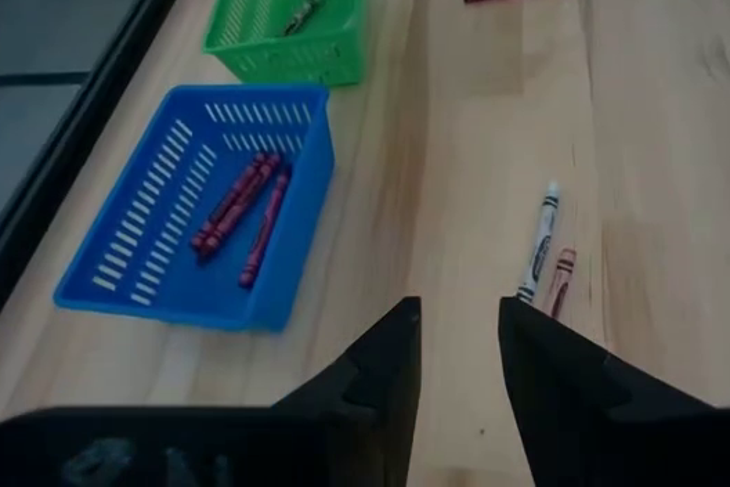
how far till the fingertips are even with the magenta crayon located at (241, 181)
Give it in centimeters. -> 20.2 cm
left or right to line up w/ the magenta crayon located at (241, 181)? -> left
Sideways adjustment for the blue basket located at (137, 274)? Give it in centimeters. -> left: 18.4 cm
Which way must you shift to be aligned with the white crayon located at (527, 288): left or right? -> right
tcp to the white crayon located at (527, 288) along the approach axis, how far
Give it in centimeters. -> 12.5 cm
